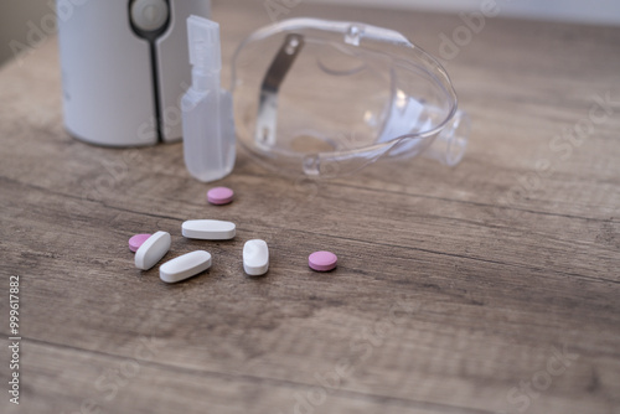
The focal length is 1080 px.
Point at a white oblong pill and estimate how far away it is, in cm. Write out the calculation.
Location: (185, 267)
Edges: (159, 275), (210, 257)
Apparent size = √((210 - 159)² + (275 - 257)²) = 54 px
Real size ≈ 1.8 cm
Distance from the camera = focal length × real size / apparent size = 1080 × 1.8 / 54 = 36.0 cm
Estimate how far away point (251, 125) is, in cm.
45.1
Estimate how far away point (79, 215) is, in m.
0.392
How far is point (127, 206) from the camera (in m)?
0.399
